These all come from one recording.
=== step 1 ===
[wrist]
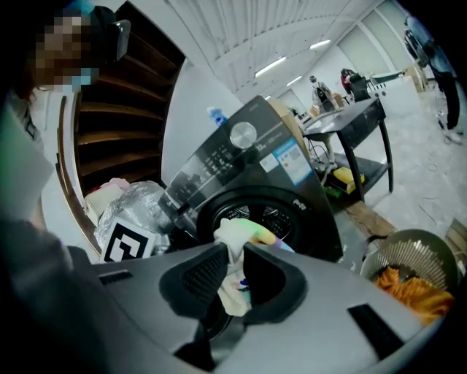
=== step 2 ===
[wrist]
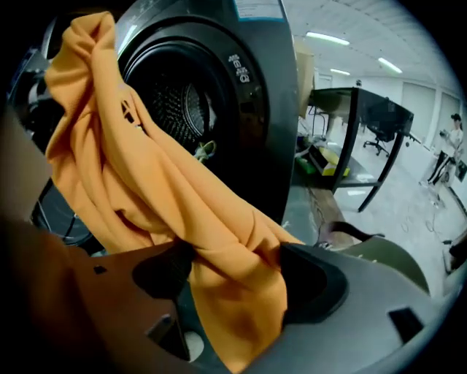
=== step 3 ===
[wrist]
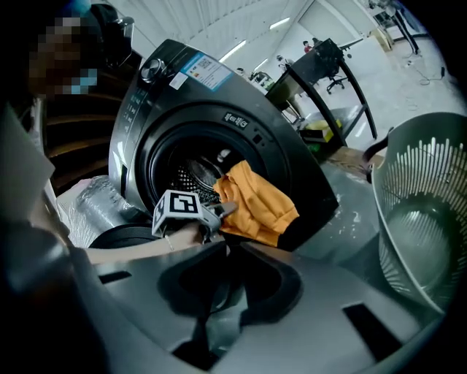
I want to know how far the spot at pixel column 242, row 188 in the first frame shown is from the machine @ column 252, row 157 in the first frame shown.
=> approximately 9.1 centimetres
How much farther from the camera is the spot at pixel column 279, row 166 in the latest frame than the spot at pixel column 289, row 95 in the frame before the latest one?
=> 14.7 centimetres
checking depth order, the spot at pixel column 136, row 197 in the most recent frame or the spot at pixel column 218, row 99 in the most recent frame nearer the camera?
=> the spot at pixel column 218, row 99 in the most recent frame
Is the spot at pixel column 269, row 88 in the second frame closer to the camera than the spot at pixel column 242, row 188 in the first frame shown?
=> yes
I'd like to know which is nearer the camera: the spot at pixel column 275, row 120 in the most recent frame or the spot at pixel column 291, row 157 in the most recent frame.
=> the spot at pixel column 275, row 120 in the most recent frame
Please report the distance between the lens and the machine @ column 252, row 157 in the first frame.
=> approximately 27.3 centimetres
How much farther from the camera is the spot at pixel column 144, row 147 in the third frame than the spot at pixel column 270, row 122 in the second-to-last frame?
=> 8.5 centimetres
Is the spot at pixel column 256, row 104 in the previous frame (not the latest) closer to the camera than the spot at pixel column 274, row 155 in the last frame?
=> yes
